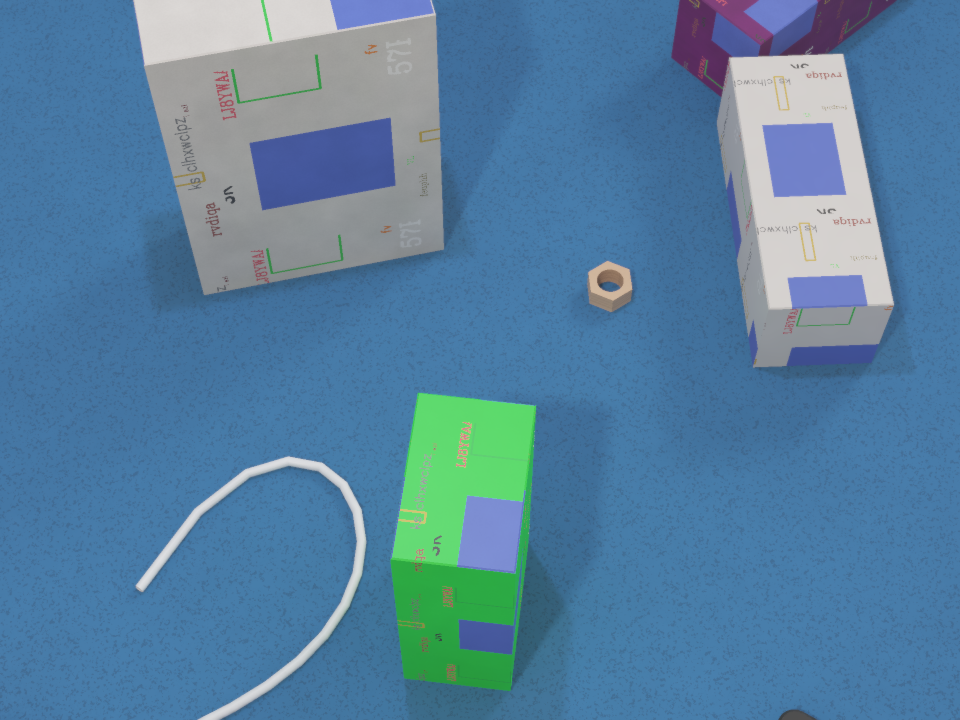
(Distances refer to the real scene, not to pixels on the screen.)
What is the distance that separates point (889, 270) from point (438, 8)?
1.190ft

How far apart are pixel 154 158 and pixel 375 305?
0.619 feet

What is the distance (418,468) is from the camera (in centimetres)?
79.8

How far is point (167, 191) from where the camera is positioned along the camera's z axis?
1.082 m

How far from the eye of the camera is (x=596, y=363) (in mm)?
1015

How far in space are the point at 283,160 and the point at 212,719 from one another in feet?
1.026

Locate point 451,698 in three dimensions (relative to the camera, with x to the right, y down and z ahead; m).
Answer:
(-0.016, 0.184, 0.905)

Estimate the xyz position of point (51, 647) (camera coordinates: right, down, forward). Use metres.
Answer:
(-0.237, 0.159, 0.921)

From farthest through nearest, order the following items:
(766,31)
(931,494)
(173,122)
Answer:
(766,31) → (931,494) → (173,122)

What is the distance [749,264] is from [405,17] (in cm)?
27.5

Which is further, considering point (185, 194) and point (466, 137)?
point (466, 137)

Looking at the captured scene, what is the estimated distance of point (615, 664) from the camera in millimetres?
915

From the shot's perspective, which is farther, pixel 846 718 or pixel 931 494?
pixel 931 494

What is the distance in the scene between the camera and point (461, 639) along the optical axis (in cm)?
85.0

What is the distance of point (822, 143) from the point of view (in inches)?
40.06

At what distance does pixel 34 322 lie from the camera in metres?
1.030

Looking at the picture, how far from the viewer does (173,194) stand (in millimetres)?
1081

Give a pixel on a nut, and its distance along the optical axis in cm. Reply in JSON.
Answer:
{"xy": [609, 275], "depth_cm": 103.9}
